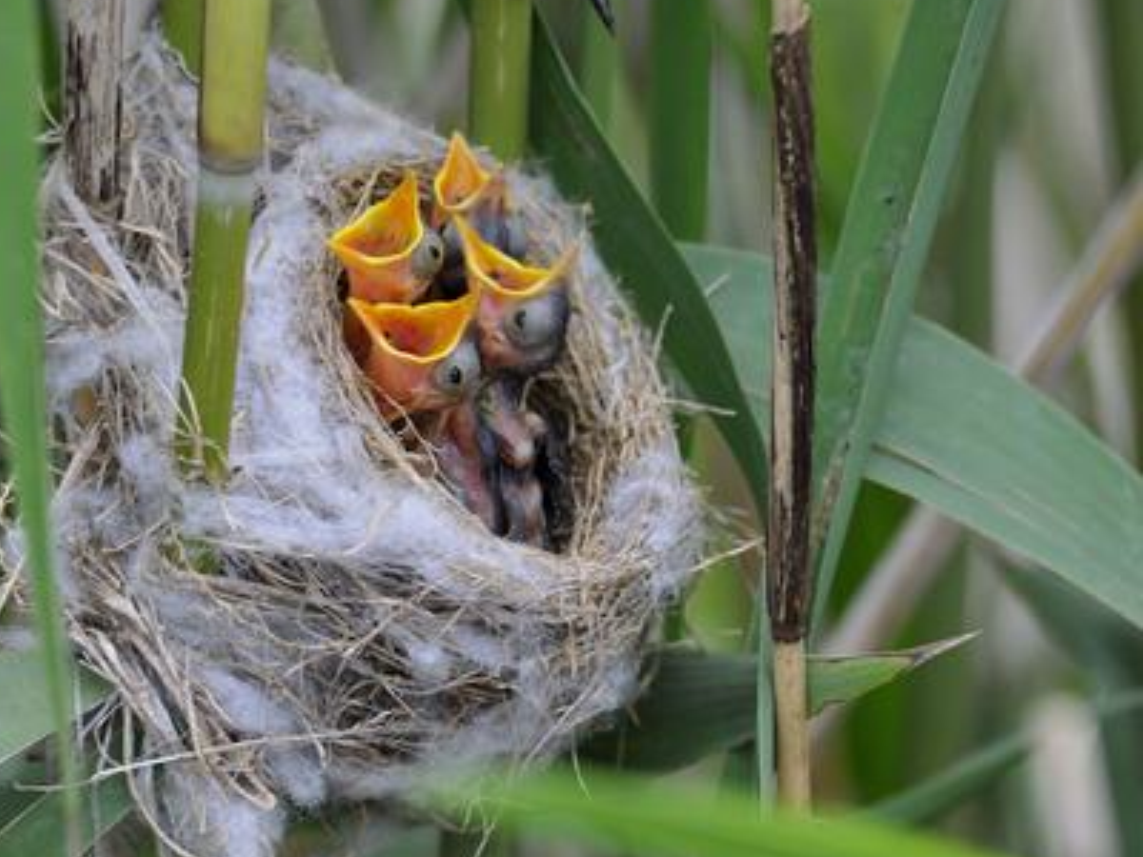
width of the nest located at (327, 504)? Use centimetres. 11.4 centimetres
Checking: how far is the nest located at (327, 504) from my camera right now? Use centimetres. 54.7 centimetres
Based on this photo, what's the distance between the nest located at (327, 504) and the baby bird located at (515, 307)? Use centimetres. 8.9 centimetres
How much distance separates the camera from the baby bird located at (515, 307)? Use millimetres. 621 millimetres
